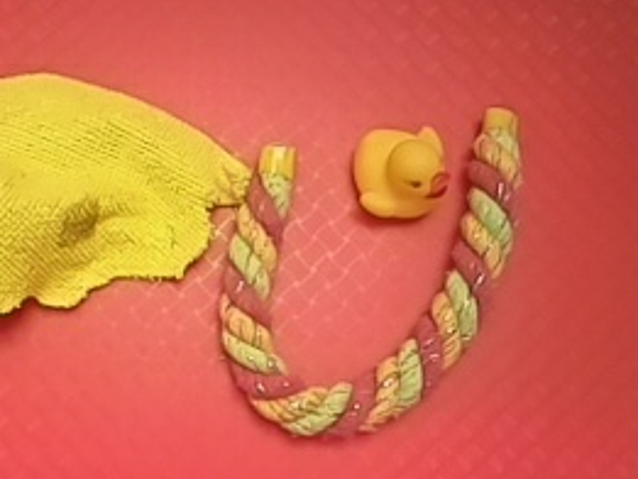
Need the farther of pixel (585, 8) and pixel (250, 424) from the camera.
pixel (585, 8)

Need the farther of pixel (590, 140) and pixel (179, 279) from the camera.
pixel (590, 140)

Quick one: depth of pixel (336, 243) (centimetres)? Digits only.
29.0

